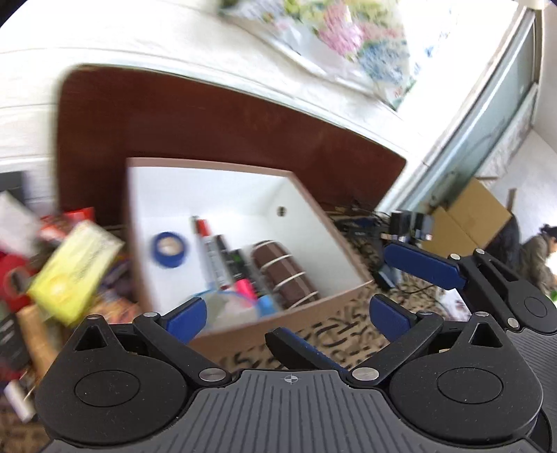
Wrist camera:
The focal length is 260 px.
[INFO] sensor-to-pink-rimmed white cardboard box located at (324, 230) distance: 447 millimetres
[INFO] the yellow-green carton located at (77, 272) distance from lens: 218 millimetres
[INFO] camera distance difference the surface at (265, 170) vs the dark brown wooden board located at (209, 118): 125 millimetres
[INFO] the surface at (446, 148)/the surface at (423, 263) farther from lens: The surface at (446, 148)
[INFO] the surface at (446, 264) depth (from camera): 142 millimetres
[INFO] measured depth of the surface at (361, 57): 365 millimetres
